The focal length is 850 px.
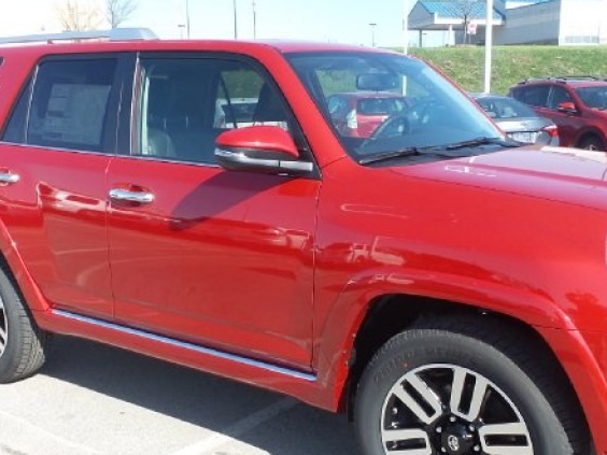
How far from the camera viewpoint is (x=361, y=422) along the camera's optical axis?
10.7 ft

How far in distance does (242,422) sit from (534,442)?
1858mm

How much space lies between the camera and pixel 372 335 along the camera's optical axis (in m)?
3.39

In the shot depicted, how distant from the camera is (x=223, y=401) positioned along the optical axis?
4.60 m

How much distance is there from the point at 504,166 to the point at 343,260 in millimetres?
768

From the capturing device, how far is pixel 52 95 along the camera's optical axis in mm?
4566

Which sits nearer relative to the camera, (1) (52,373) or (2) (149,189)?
(2) (149,189)

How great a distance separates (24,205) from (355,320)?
84.1 inches

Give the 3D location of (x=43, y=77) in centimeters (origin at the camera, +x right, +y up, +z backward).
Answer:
(-141, 81, -465)

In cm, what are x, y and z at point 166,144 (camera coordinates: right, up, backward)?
(-64, 39, -399)

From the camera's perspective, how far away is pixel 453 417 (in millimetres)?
3089

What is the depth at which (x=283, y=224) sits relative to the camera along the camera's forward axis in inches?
133

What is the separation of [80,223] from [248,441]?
1.35m

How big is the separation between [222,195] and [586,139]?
39.2 ft

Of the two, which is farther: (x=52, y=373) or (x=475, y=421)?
(x=52, y=373)

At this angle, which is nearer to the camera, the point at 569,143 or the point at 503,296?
the point at 503,296

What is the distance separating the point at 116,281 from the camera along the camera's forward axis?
4105 millimetres

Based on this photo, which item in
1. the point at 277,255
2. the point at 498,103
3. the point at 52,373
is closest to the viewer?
the point at 277,255

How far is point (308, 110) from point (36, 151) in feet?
5.59

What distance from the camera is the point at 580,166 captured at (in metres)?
3.44

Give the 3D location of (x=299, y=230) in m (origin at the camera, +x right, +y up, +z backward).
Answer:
(-0.01, -0.01, -3.34)

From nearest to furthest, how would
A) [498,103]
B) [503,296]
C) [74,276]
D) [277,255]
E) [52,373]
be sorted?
[503,296] < [277,255] < [74,276] < [52,373] < [498,103]

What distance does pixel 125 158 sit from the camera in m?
4.06
